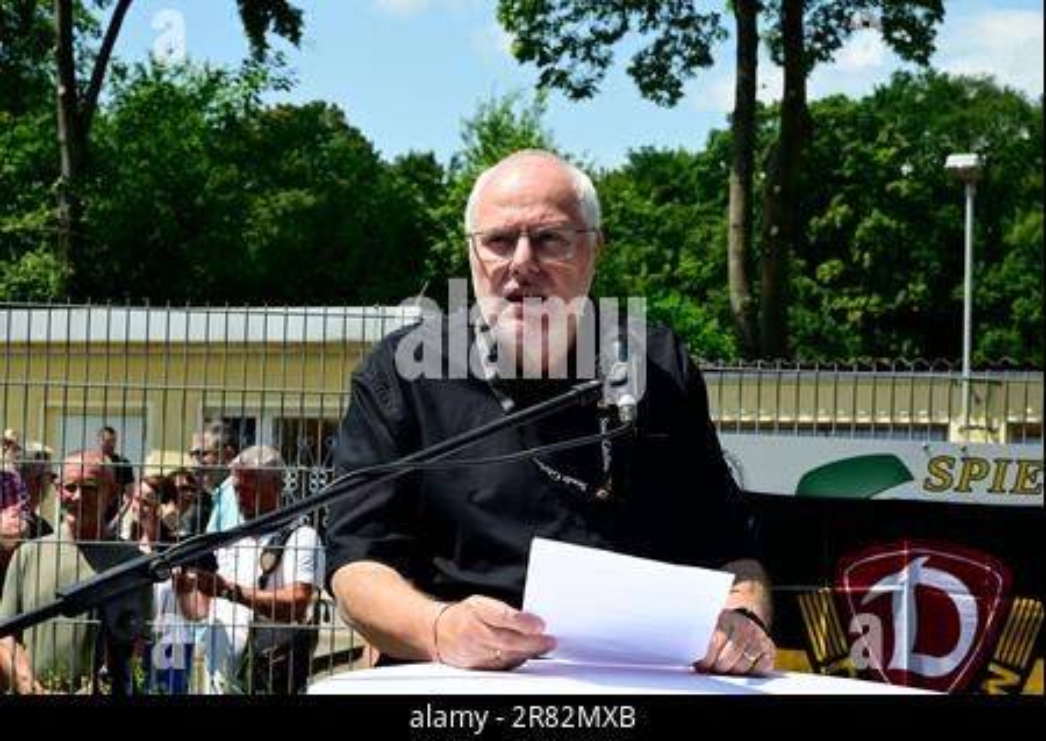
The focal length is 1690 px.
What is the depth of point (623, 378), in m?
2.22
